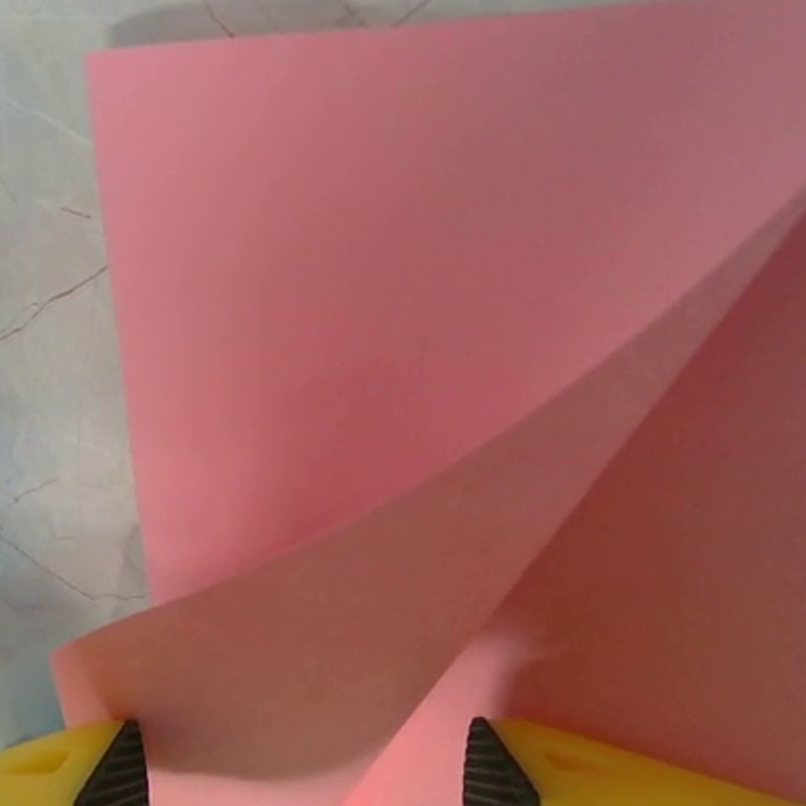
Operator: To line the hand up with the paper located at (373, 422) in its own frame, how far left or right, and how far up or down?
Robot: Right 0.8 cm, up 3.7 cm.
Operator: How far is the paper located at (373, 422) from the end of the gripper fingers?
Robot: 4.1 cm.
